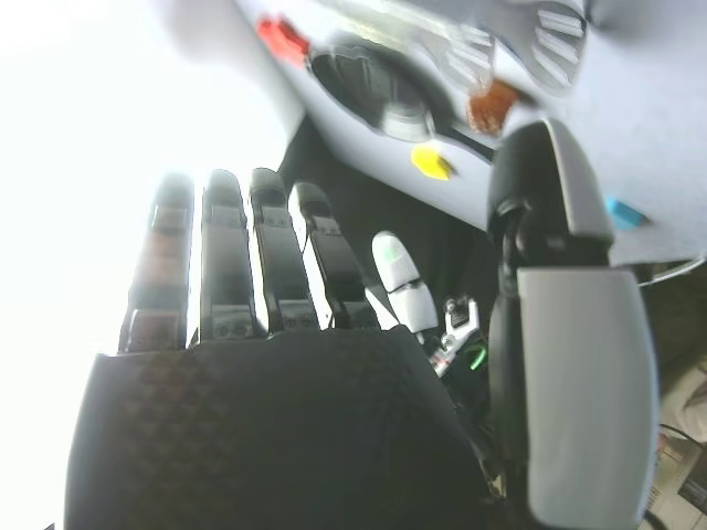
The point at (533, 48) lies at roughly 9 inches from the camera.
